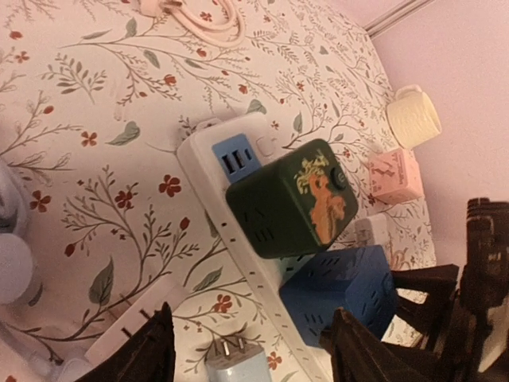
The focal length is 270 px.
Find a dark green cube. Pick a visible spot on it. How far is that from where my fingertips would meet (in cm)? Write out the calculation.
Where the fingertips would meet: at (253, 324), depth ≈ 9.4 cm
Dark green cube: at (292, 207), depth ≈ 13.8 cm
Forward = object depth - fingertip depth = 13.8 - 9.4 = 4.4 cm
Right of the fingertips ≈ 2.0 cm
Down from the fingertips ≈ -4.2 cm
Straight-line distance = √(forward² + right² + down²) = √(4.4² + 2.0² + (-4.2)²) = 6.4 cm
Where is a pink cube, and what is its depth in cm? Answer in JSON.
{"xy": [394, 174], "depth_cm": 32.8}
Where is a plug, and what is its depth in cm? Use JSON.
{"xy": [242, 364], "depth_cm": 15.7}
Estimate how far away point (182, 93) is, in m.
0.22
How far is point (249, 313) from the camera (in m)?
0.20
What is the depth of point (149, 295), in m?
0.11
